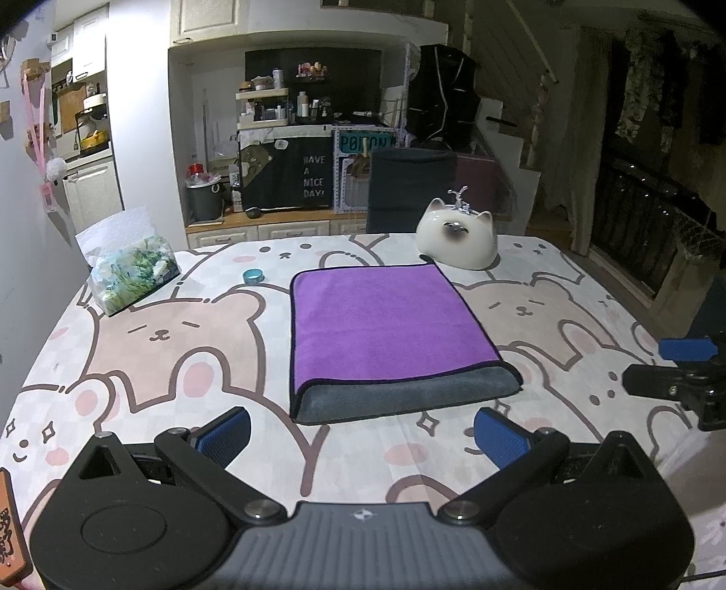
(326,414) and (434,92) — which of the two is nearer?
(326,414)

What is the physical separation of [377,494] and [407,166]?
4.103ft

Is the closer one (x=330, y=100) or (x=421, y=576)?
(x=421, y=576)

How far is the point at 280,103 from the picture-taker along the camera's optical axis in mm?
1744

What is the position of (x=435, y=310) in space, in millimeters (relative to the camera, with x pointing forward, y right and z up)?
(547, 120, 35)

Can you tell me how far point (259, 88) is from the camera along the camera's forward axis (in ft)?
5.367

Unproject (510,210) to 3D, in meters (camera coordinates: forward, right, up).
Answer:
(2.366, 1.166, 0.950)

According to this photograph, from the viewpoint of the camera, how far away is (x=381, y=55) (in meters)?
1.812

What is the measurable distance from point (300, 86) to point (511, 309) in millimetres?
2021

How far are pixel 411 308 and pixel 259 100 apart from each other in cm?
197.4

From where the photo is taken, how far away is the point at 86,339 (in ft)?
1.450

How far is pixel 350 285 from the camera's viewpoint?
1.927 ft

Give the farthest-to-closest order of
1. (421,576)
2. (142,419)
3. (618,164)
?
(618,164) → (142,419) → (421,576)

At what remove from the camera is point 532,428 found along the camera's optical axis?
14.74 inches

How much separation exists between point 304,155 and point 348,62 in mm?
804

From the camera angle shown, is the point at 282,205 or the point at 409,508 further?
the point at 282,205

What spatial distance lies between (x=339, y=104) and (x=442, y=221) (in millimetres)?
1967

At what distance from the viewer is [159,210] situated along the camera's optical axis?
1849 mm

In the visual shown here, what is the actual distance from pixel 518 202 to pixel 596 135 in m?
1.118

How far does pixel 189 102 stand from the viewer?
1715 mm

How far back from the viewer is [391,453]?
34.8cm

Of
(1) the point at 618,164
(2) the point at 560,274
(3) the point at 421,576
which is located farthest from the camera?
(1) the point at 618,164

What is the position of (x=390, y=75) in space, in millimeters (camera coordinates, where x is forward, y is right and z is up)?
(1837, 193, 1765)
